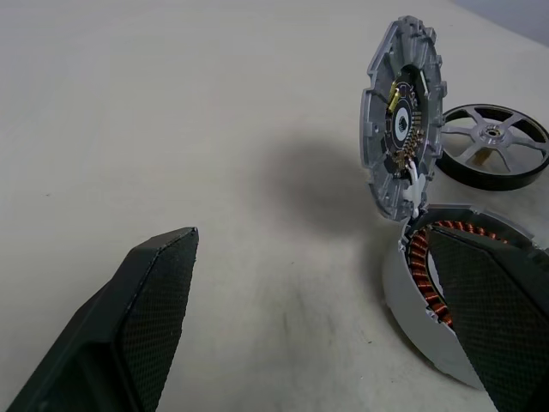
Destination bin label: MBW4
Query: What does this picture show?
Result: It shows the parts of a dismantled electric motor on a pale surface, with two black gripper fingers in front.
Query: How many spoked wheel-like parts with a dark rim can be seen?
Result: There is one spoked part with a dark rim.
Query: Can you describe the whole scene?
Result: A pale, slightly marked surface fills most of the view, with motor parts gathered on the right. They include a round grey housing with copper windings inside, an upright grey cover with electronics on it, and a spoked ring with a dark rim. Two black, textured gripper fingers reach in from the bottom left and bottom right.
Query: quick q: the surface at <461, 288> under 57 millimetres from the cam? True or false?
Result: false
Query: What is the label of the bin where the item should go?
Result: Bin MBW4.
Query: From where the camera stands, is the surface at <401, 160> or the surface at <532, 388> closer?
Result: surface at <532, 388>
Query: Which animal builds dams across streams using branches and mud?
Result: Beavers build dams from branches and mud.
